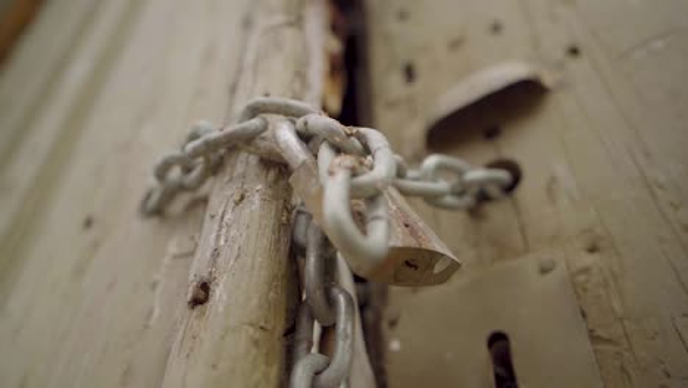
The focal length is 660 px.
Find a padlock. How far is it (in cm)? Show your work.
Pixel: (403, 225)
Edge pixels: (274, 133), (444, 281)
Size in pixels = √((444 − 274)² + (281 − 133)²) = 225 px
Physical size ≈ 6.5 cm
Distance from the camera = focal length × physical size ÷ size in pixels = 660 × 6.5 ÷ 225 = 19.1 cm
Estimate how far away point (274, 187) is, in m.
0.222
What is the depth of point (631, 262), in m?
0.241
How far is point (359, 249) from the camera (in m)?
0.162
